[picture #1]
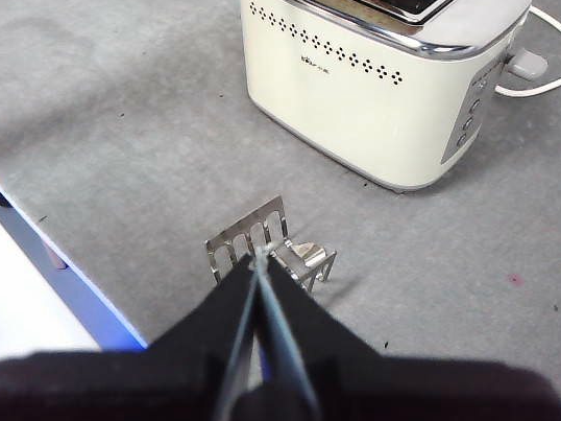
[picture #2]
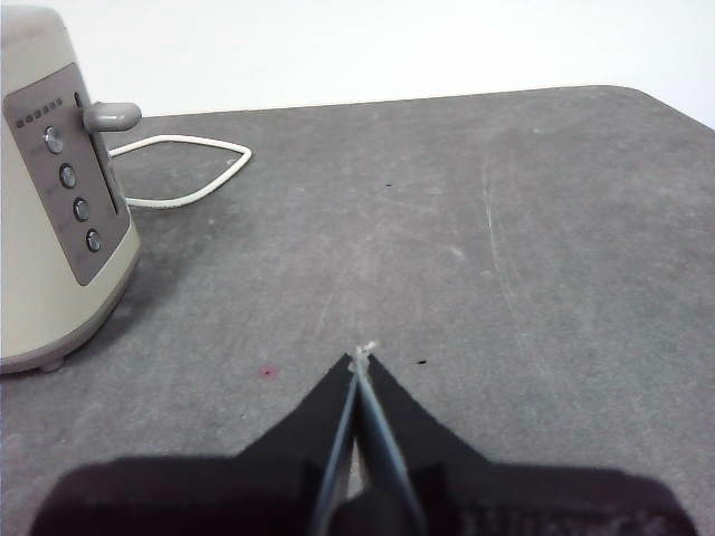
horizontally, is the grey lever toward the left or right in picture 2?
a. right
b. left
b.
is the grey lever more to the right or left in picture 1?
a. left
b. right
b.
